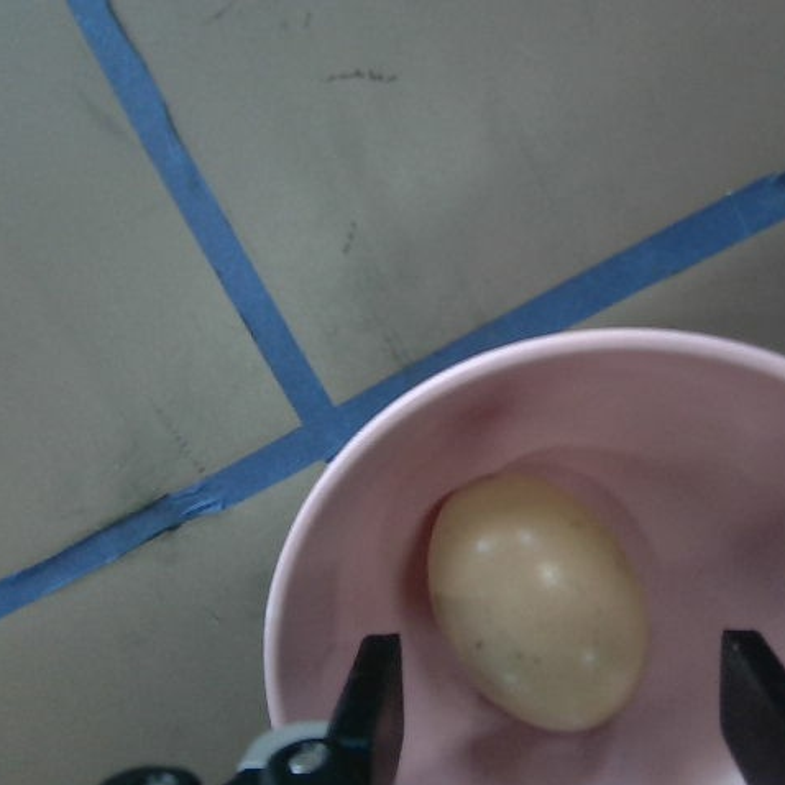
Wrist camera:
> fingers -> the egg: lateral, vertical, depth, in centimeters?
0.5cm to the left, 1.7cm up and 0.2cm back to get there.
